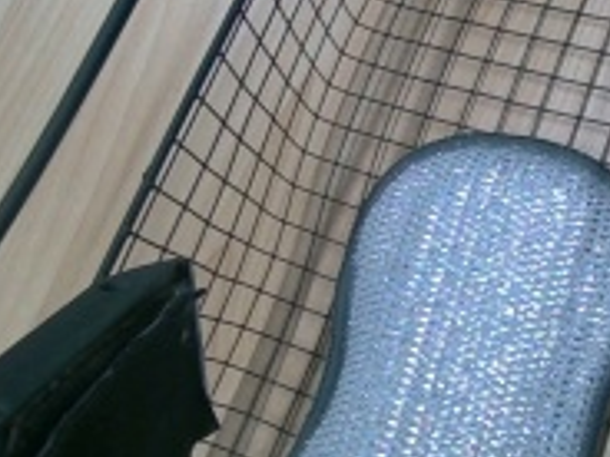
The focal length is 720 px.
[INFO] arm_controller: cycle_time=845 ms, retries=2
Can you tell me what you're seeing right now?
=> I see a sparkly grey scrubbing sponge inside a black wire basket on a pale wood-grain surface, with a dark part of my gripper at the lower left.
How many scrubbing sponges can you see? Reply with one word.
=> One
If you measured straight from the silvery grey scrubbing sponge at (479, 395) to point (71, 283) with a ruler, what would you get (millimetres)?
=> Just about 173 mm.
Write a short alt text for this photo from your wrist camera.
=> A shiny silvery scrubbing sponge with a dark edge lies in a black wire mesh basket.
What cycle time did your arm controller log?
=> 845 ms
